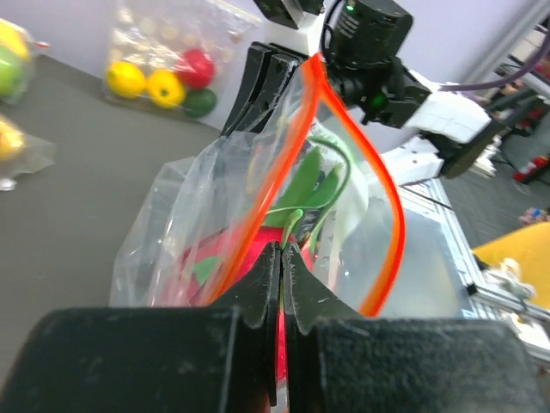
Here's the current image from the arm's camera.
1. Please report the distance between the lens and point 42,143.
approximately 18.1 in
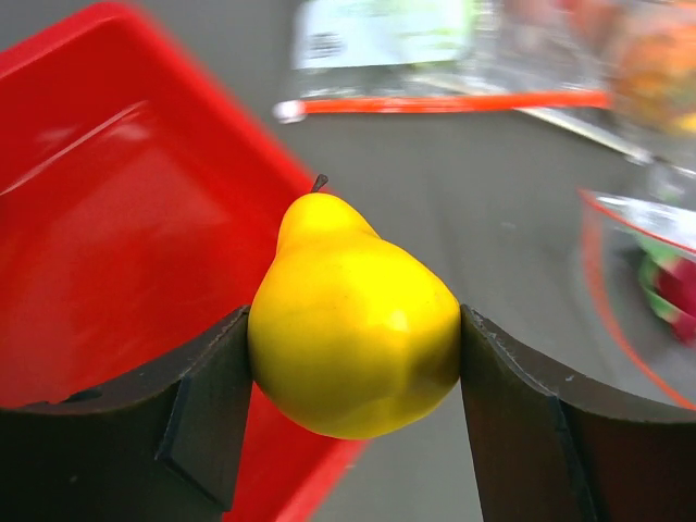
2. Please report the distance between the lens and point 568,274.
approximately 15.1 in
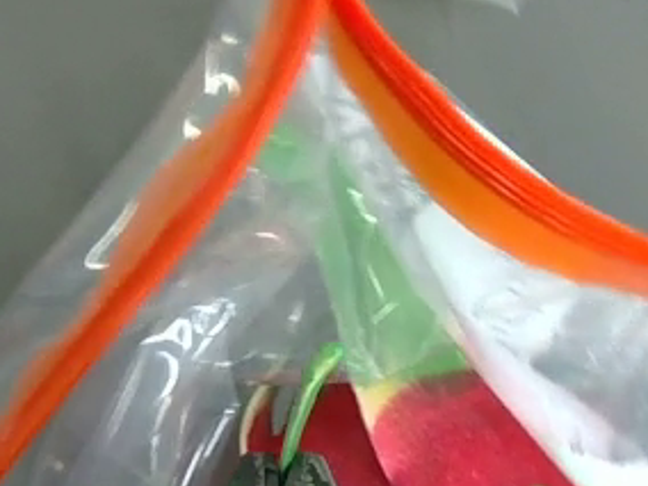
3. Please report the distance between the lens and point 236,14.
approximately 11.5 in
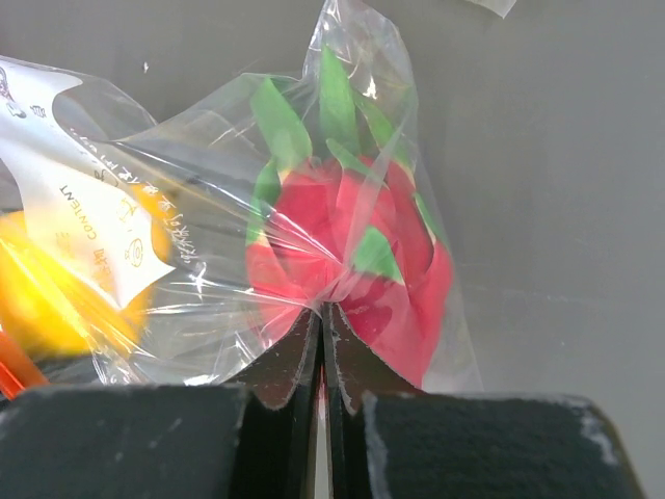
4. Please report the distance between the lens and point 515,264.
approximately 8.9 in
